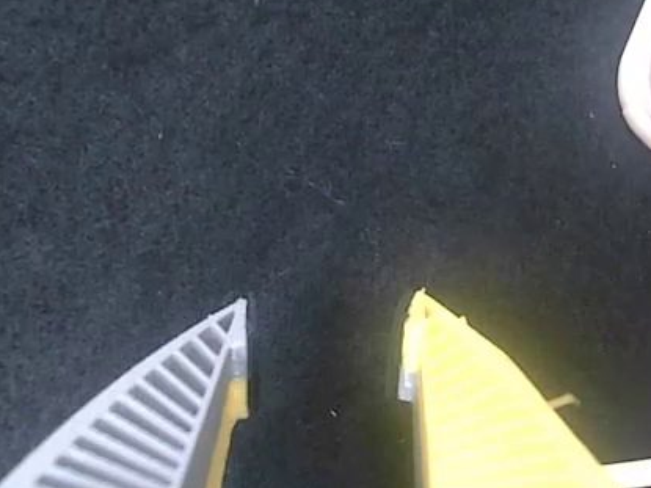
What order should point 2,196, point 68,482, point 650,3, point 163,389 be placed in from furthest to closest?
point 650,3, point 2,196, point 163,389, point 68,482

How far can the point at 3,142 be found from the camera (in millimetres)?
149

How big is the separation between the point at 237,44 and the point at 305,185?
0.04m

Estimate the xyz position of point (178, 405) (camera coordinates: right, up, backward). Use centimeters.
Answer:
(-2.2, -2.4, -10.7)

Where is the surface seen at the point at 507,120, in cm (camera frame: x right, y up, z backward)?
(4.2, 2.9, -16.6)

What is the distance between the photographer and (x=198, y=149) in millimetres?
155

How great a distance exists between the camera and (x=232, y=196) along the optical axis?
0.15 m

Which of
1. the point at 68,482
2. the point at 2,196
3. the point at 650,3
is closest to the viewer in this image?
the point at 68,482

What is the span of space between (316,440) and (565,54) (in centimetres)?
10.6

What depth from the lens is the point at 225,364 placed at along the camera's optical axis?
11.8cm

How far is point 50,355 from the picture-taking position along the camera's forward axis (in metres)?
0.15

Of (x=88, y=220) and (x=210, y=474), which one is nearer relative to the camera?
(x=210, y=474)

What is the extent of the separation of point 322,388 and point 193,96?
2.73 inches

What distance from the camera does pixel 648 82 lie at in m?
0.17

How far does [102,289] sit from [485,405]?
0.09 meters

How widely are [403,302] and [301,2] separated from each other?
7.2 cm

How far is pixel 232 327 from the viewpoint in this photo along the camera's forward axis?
5.07 inches

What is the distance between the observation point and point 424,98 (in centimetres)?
16.3

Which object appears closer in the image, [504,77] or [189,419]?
[189,419]

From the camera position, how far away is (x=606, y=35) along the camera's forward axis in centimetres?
17.1

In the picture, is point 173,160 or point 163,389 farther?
point 173,160

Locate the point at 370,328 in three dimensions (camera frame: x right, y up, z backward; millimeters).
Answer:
(10, -19, -157)
